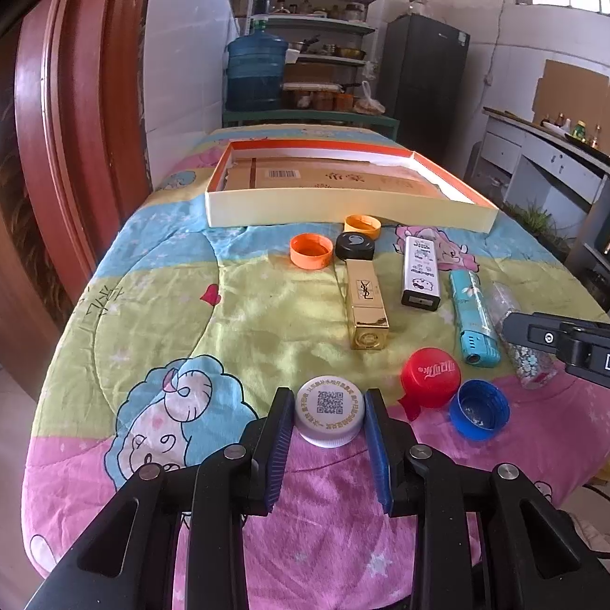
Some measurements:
Width of the gold box near (368, 320) please. Report lengths in metres.
0.020 metres
As seen in the photo, which lies farther from the camera: the orange cap near (311, 250) or the gold box near (368, 320)?
1. the orange cap
2. the gold box
1
